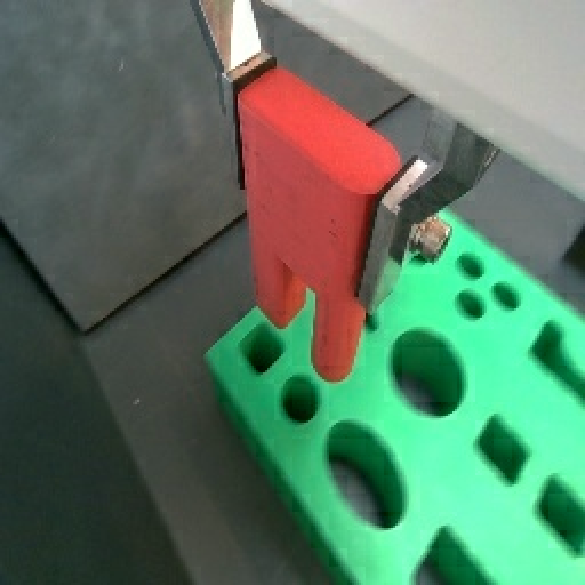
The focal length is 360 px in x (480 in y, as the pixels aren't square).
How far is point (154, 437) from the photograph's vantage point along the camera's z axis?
0.923 ft

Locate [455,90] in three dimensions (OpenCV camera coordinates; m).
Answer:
(0.033, -0.030, 0.069)

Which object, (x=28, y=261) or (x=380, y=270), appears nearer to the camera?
(x=380, y=270)

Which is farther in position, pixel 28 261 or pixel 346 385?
pixel 28 261

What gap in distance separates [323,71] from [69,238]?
319mm

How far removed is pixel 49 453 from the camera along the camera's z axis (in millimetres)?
178

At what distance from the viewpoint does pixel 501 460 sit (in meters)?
0.251

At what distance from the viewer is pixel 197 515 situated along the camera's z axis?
255mm

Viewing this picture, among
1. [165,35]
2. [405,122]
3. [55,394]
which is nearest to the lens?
[55,394]

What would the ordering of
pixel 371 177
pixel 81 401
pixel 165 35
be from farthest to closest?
pixel 165 35
pixel 81 401
pixel 371 177

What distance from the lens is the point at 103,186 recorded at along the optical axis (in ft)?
1.044

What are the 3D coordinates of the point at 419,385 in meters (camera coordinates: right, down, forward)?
(0.113, 0.057, 0.301)

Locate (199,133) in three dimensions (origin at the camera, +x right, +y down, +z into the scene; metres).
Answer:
(-0.087, -0.123, 0.362)

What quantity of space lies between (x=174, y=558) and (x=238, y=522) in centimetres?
4.5

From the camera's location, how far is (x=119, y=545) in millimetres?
188

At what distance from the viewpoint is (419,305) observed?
11.14 inches

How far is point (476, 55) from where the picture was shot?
63 millimetres

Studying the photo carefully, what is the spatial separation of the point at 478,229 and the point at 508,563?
27.5cm

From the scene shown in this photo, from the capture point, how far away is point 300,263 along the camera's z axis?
0.152m

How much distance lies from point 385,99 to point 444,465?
40.4 cm

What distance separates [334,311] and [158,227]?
0.813 ft

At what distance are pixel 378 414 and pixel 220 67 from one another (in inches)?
7.29

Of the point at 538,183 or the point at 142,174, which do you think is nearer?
the point at 142,174
